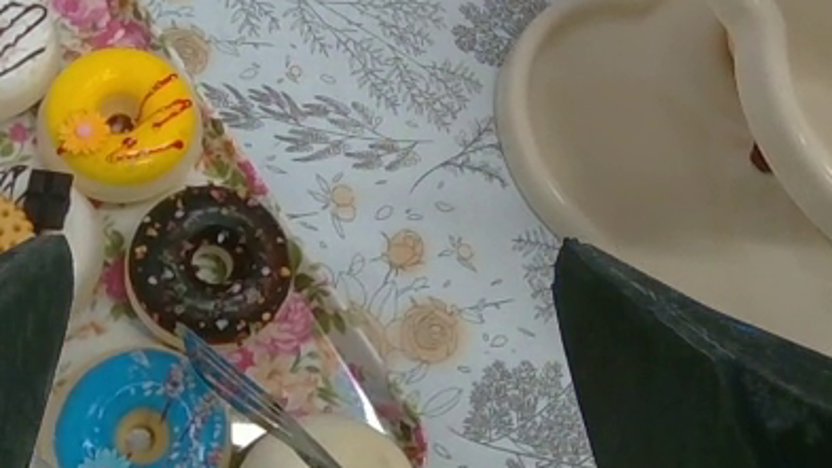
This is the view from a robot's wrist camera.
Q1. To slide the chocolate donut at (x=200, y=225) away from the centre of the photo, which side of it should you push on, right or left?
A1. right

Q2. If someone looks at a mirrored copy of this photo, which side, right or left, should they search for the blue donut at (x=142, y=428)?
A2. right

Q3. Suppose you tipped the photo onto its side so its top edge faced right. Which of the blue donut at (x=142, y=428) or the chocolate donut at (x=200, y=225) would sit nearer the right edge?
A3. the chocolate donut

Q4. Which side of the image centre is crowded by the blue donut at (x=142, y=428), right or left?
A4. left

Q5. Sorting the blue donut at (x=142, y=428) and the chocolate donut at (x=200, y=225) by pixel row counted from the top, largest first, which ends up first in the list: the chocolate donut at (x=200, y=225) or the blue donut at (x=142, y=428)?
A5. the blue donut

